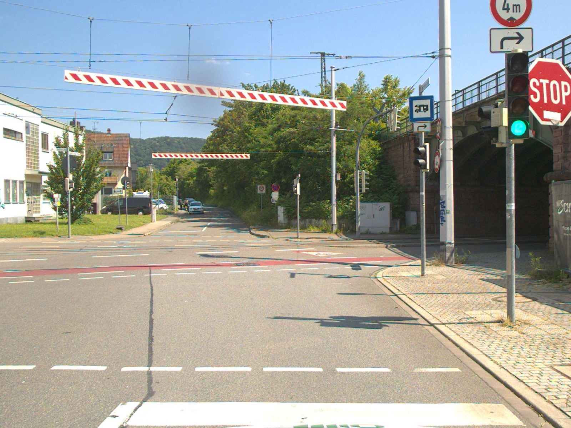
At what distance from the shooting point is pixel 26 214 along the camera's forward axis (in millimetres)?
42438

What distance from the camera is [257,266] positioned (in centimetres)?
1609

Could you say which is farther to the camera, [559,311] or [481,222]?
[481,222]

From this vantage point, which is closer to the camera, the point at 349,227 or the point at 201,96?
the point at 201,96

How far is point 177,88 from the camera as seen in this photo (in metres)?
13.9

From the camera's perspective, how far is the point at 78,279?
1289cm

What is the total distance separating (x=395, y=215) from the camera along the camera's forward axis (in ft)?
112

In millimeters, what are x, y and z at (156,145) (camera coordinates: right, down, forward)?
(-7055, -3546, 31710)

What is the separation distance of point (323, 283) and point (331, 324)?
15.4ft

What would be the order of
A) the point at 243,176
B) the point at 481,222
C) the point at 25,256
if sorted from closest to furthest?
1. the point at 25,256
2. the point at 481,222
3. the point at 243,176

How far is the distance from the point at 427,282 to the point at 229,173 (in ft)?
167

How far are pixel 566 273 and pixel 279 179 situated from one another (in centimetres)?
3053

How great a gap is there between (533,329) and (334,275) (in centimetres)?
734

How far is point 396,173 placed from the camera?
37.5m

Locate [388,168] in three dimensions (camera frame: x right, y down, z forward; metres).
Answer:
(6.93, -2.92, 38.46)

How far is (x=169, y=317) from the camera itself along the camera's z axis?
8.50m

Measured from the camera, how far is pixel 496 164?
3509cm

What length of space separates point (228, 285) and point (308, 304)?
8.84 ft

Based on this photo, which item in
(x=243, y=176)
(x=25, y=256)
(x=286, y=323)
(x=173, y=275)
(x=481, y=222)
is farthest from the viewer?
(x=243, y=176)

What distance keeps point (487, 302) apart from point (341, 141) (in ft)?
92.8

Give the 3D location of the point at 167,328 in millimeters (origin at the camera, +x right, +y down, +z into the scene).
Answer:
(-1559, 1450, 7717)

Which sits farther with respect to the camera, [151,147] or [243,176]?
[243,176]

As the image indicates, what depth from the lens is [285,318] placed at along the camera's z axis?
27.9ft
